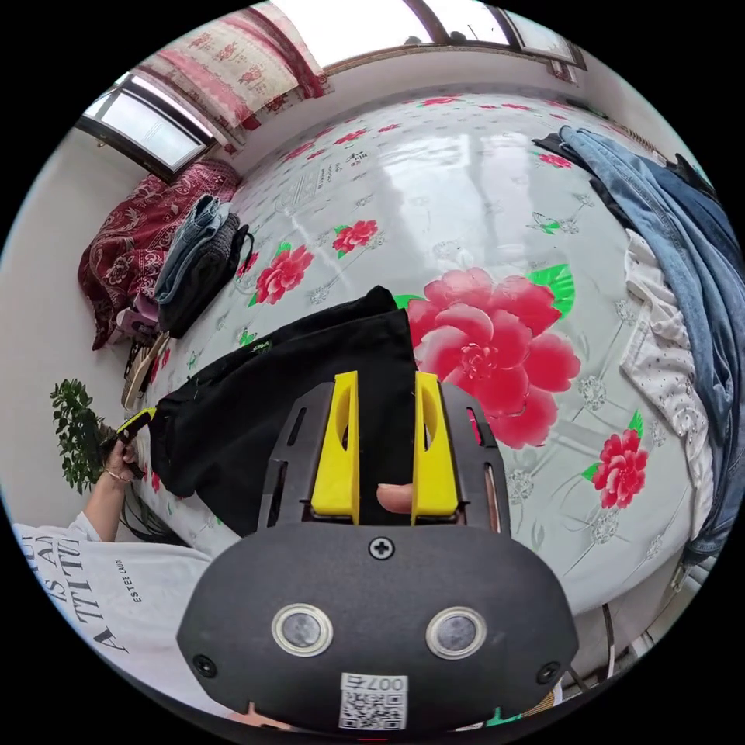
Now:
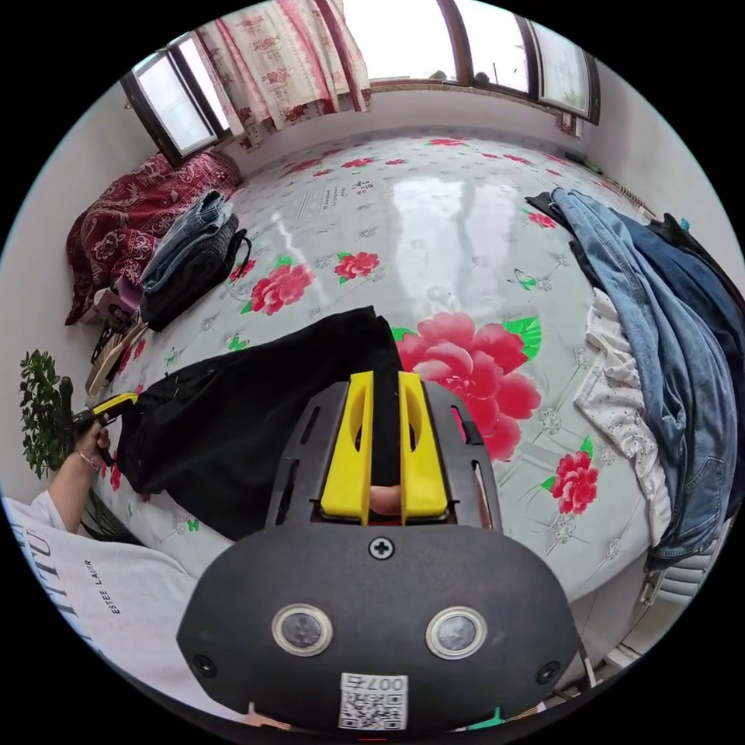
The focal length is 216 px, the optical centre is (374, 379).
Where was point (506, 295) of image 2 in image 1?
[526, 242]
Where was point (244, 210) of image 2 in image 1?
[245, 207]
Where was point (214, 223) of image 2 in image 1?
[210, 225]
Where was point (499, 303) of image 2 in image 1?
[519, 251]
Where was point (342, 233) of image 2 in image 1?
[339, 206]
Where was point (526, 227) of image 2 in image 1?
[539, 169]
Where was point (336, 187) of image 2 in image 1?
[330, 164]
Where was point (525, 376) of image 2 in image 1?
[560, 337]
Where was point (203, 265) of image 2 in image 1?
[209, 268]
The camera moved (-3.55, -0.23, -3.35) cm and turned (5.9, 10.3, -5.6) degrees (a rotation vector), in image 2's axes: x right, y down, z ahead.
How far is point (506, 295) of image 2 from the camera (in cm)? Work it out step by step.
In image 1: (526, 242)
Lens distortion: too large to triangulate
Depth ≈ 27.5 cm
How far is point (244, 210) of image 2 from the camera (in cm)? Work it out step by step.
In image 1: (245, 207)
Lens distortion: too large to triangulate
Depth ≈ 65.4 cm
